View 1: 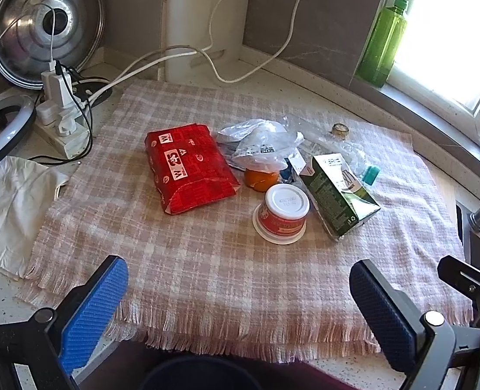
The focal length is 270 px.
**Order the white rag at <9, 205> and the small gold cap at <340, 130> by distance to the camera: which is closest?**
The closer one is the white rag.

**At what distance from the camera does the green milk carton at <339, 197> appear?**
Approximately 12.4 inches.

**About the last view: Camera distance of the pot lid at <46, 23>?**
It's roughly 14.0 inches from the lens.

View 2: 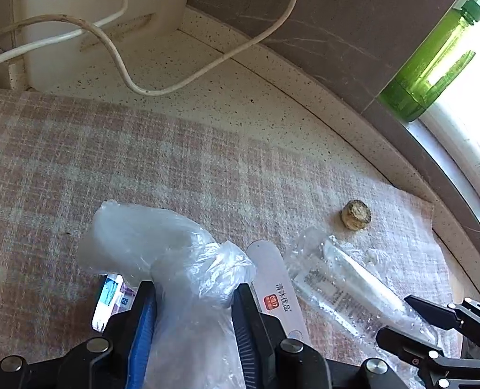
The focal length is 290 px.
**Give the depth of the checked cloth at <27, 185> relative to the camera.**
Looks like 7.2 inches.

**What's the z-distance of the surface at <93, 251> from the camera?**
It's about 4.9 inches away.

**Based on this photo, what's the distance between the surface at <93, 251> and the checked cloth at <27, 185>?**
About 4.7 inches apart.

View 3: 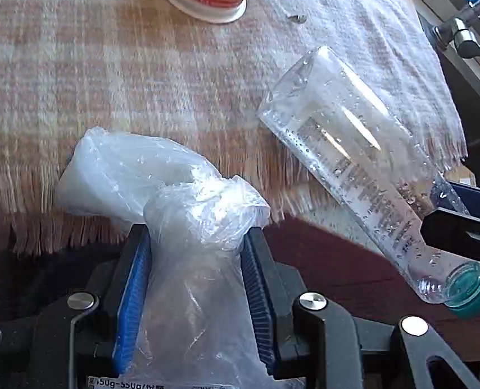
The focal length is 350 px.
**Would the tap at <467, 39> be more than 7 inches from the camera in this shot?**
Yep.

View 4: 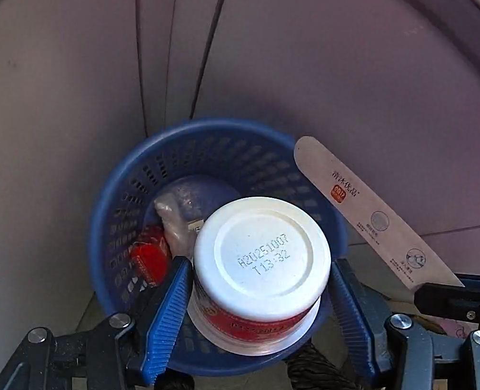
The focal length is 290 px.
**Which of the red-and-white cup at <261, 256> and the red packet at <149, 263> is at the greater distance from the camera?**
It would be the red packet.

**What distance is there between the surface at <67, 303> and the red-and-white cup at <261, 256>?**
~16.8 inches

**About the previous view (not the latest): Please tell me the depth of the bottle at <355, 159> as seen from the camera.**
Somewhere near 6.6 inches.

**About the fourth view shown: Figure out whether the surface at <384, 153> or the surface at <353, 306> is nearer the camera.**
Should be the surface at <353, 306>.

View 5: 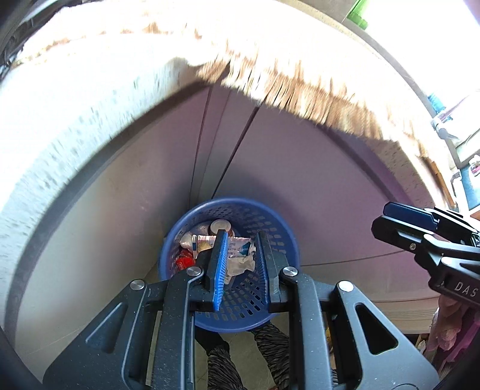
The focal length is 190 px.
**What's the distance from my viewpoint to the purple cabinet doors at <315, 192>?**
Maybe 11.5 inches.

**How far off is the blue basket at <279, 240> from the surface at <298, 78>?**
Around 12.2 inches.

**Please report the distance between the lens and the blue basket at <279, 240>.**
About 14.1 inches.

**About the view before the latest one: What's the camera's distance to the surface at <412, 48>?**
The surface at <412, 48> sits about 6.3 inches away.

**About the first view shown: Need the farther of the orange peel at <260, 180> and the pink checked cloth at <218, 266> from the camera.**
The orange peel is further.

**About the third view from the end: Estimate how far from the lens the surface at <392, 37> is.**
The surface at <392, 37> sits about 13.5 inches away.

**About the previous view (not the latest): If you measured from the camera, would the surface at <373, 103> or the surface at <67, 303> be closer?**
That would be the surface at <373, 103>.

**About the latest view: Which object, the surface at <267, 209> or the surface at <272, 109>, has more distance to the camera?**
That's the surface at <267, 209>.

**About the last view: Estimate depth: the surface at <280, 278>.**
It's 2.7 inches away.

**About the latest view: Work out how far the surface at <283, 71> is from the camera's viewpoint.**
Around 4.3 inches.

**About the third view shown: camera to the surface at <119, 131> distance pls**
Maybe 6.7 inches.

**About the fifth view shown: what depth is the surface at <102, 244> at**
6.1 inches or so.

